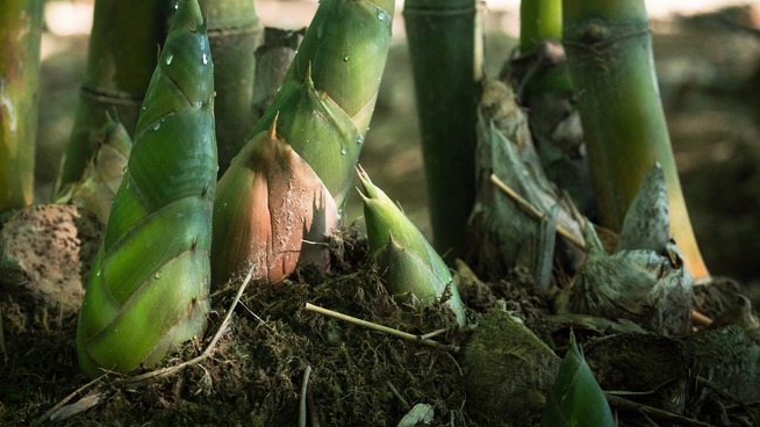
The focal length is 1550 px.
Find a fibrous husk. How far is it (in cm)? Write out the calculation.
Location: (527, 180)
Endpoints: (494, 80), (529, 268)
Apparent size = √((529 − 494)² + (268 − 80)²) = 191 px
Real size ≈ 15.0 cm
Depth = focal length × real size ÷ apparent size = 1550 × 15.0 ÷ 191 = 121.7 cm
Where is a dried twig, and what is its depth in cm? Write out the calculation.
Location: (147, 375)
Endpoints: (33, 424), (251, 277)
Apparent size = √((251 − 33)² + (424 − 277)²) = 263 px
Real size ≈ 15.4 cm
Depth = focal length × real size ÷ apparent size = 1550 × 15.4 ÷ 263 = 90.8 cm
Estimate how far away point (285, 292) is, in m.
0.97
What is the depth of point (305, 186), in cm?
96.2
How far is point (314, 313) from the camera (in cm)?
94.9
